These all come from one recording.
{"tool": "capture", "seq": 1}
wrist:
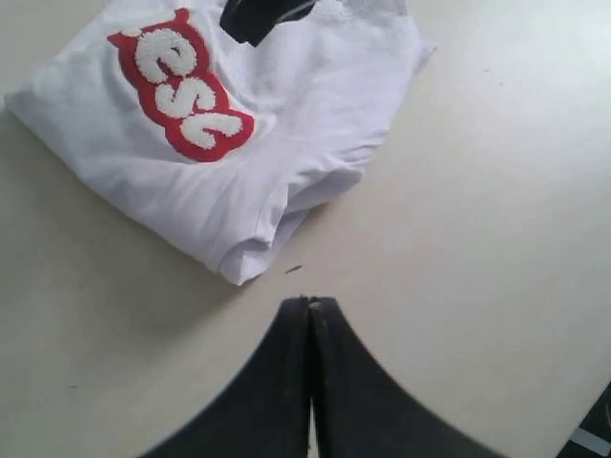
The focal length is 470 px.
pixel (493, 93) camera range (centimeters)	45
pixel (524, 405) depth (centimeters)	34
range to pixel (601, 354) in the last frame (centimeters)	36
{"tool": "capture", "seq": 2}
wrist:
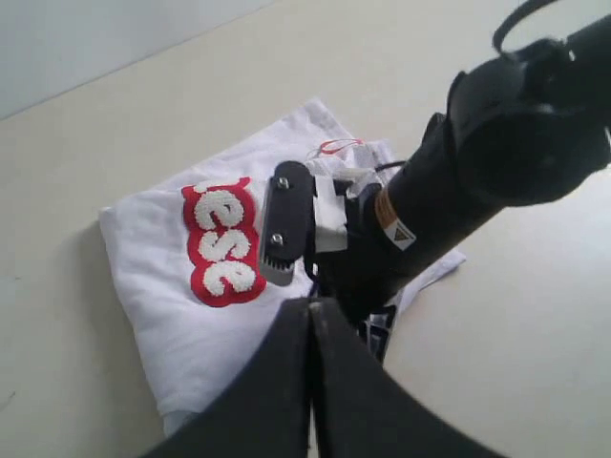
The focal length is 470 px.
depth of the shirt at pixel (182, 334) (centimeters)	39
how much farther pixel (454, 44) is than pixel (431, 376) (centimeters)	29
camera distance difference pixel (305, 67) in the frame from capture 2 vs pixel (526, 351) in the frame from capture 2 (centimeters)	23
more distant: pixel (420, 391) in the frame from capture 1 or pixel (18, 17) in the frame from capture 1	pixel (18, 17) in the frame from capture 1
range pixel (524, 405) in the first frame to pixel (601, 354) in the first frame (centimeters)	8
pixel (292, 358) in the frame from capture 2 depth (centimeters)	9
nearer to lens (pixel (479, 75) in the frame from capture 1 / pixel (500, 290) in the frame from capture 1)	pixel (500, 290) in the frame from capture 1
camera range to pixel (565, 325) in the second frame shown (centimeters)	43
